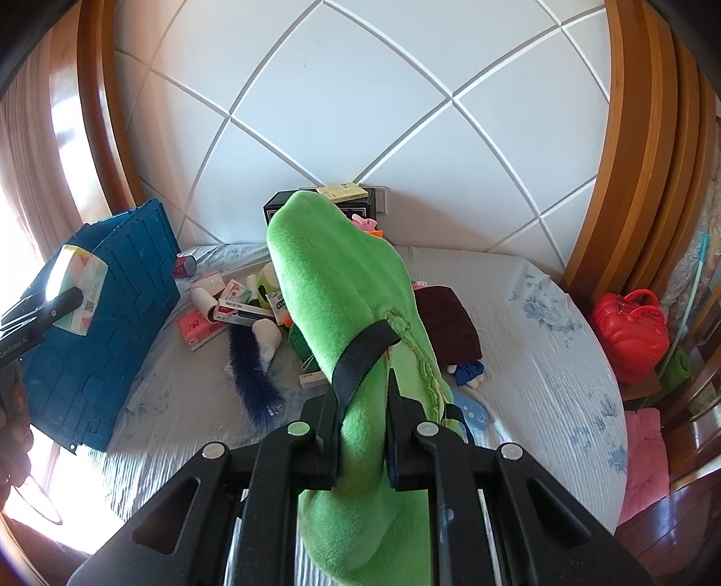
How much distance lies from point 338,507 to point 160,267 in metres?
0.702

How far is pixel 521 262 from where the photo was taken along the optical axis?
0.744 meters

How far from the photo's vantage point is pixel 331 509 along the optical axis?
0.069m

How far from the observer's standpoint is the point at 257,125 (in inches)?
24.45

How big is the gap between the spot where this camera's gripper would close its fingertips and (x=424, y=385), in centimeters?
3.6

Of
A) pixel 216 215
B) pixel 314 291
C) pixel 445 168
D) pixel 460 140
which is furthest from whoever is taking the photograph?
pixel 216 215

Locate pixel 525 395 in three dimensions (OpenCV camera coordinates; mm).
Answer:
(318, 174, 446)

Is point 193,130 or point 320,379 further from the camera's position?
point 193,130

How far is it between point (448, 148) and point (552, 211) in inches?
14.91

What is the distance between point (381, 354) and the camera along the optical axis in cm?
10.0

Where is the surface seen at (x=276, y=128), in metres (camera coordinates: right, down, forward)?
(-0.232, -0.487, 0.627)

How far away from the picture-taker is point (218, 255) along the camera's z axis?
86.0 cm

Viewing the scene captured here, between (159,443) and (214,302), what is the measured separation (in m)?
0.333

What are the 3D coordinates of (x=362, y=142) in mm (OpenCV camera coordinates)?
(7, -427, 638)

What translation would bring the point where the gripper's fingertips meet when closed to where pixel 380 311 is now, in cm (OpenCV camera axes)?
(0.9, -3.3, 1.2)

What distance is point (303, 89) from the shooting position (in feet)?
1.779

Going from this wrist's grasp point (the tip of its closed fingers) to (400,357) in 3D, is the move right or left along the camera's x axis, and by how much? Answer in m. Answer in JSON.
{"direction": "right", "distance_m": 0.020}

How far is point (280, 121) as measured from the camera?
2.007 feet

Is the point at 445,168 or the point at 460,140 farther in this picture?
the point at 445,168

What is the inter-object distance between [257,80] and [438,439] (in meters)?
0.842

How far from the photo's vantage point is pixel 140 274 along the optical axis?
0.479 meters

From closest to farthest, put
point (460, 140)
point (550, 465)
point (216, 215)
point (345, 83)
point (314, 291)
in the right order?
point (314, 291) → point (550, 465) → point (345, 83) → point (460, 140) → point (216, 215)

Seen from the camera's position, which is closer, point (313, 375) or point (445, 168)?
point (313, 375)

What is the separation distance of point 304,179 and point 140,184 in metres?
0.658

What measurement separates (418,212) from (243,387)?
64.2 cm

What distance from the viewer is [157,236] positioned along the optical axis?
52.9 centimetres

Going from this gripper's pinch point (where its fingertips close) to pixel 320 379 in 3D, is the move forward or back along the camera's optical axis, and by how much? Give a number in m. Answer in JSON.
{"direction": "forward", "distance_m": 0.353}
